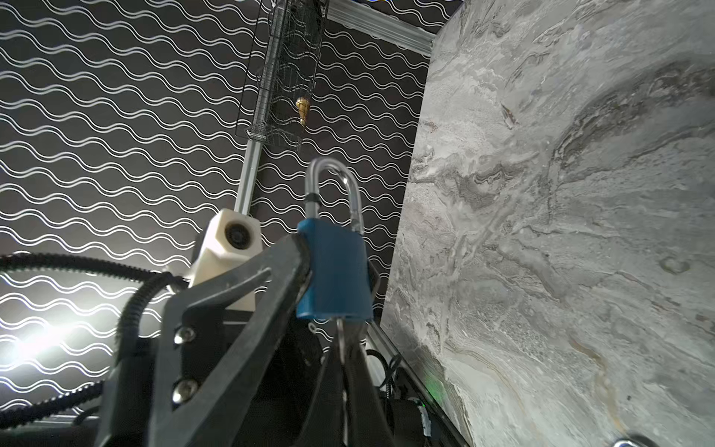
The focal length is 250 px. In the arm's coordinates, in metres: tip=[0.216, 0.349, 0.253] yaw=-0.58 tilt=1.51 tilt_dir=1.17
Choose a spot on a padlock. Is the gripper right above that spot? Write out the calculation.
Padlock: pixel (336, 297)
Where the gripper would land: (342, 359)
Offset right in the picture ~ 0.018 m (measured in the arm's xy plane; from this camera angle, the point appears left of the landing spot)
Offset up in the picture ~ 0.012 m
Picture right, in the arm's axes = (cos(yaw), sin(yaw)) = (cos(-0.58), sin(-0.58)) = (0.836, -0.548)
Picture up, in the arm's axes = (-sin(yaw), cos(yaw)) = (0.548, 0.836)
Move = offset right * picture right + offset up * picture up = 0.018 * (0.836, -0.548) + 0.012 * (0.548, 0.836) = (0.022, 0.000) m
Target = tip + move = (0.216, 0.349) + (0.022, 0.000) = (0.238, 0.349) m
Length of the move = sqrt(0.022**2 + 0.000**2) = 0.022 m
Lined up (within 0.02 m)? 0.022 >= 0.02, so no
